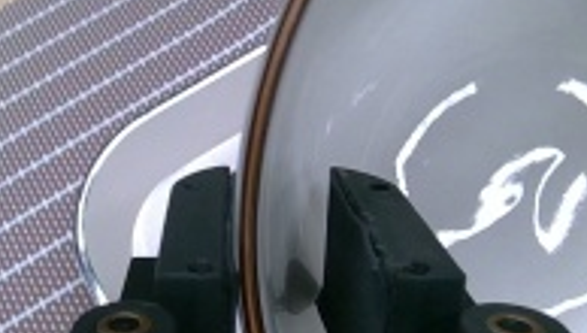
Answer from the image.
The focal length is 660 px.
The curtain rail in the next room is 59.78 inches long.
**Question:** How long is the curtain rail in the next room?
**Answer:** The curtain rail in the next room is 59.78 inches long.

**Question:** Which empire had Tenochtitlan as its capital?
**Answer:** The Aztec Empire

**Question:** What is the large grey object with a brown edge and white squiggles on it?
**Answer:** A plate or shallow dish

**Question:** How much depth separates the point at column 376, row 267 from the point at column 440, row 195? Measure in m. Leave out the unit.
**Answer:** 0.045

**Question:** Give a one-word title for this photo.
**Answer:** Grasp

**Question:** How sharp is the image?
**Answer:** The image is rather soft and low in detail.

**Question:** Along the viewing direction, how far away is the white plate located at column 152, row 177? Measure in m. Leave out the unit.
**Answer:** 0.163

